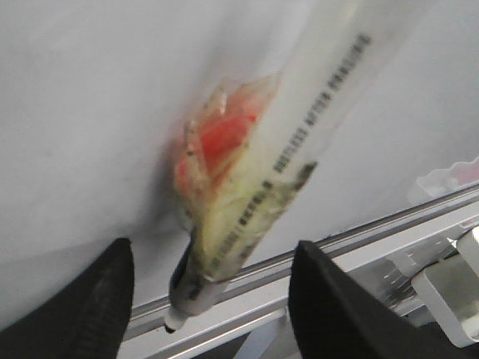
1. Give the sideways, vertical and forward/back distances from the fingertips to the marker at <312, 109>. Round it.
About 1 inch to the right, 2 inches up and 1 inch back.
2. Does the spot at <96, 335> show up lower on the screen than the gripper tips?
Yes.
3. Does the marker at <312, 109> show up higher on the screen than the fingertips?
Yes.
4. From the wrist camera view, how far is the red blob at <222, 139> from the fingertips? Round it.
2 inches.
